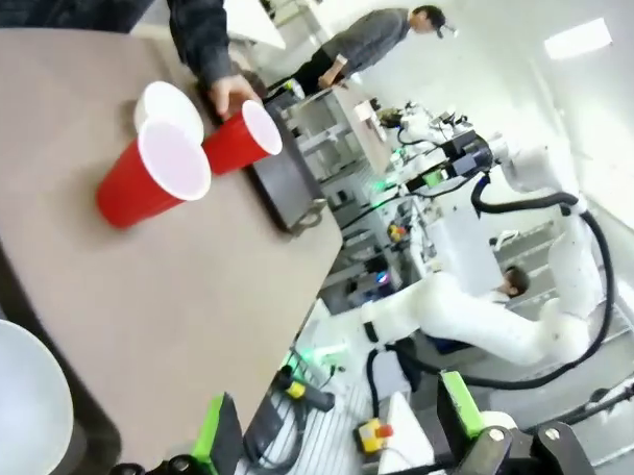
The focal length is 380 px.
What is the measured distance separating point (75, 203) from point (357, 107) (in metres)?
2.06

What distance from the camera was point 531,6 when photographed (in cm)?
282.5

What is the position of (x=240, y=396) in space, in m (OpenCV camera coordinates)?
(-0.103, 0.212, 0.469)

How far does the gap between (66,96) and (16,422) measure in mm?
379

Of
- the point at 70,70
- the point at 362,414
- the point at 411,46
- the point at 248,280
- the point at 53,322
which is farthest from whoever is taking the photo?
the point at 411,46

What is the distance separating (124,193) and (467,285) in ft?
7.53

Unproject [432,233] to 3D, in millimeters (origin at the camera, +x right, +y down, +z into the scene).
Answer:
(791, -28, 2518)

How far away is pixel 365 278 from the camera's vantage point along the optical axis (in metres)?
2.86

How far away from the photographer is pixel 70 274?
0.33 meters

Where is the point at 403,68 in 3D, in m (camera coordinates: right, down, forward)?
(0.942, -1.858, 3.798)

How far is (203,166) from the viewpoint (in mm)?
395

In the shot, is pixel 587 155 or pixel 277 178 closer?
pixel 277 178

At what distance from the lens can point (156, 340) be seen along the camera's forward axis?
0.39m

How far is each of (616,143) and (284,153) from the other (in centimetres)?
373.2

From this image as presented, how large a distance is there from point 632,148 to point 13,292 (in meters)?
4.25

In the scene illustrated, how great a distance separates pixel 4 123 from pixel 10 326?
24.1 cm

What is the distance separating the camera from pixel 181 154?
0.37 meters

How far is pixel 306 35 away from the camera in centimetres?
313.7

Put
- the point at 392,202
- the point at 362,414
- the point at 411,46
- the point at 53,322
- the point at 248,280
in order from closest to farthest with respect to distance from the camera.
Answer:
the point at 53,322
the point at 248,280
the point at 362,414
the point at 392,202
the point at 411,46

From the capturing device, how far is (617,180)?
300.8 centimetres

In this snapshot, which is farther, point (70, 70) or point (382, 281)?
point (382, 281)

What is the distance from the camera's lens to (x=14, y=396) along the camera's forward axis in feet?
0.67

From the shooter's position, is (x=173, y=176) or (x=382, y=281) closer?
(x=173, y=176)
